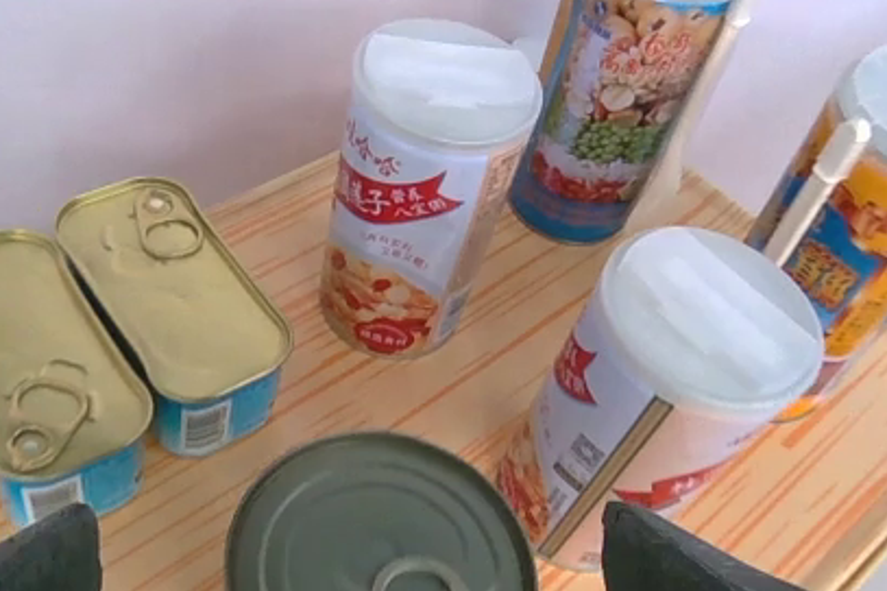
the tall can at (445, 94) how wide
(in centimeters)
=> Something like 6.0 centimeters.
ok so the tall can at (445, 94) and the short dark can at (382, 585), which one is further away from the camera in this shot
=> The tall can, it's more distant.
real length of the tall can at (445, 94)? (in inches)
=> I'd guess 5.1 inches.
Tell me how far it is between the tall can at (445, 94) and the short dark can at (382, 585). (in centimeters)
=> I get 17.0 centimeters.
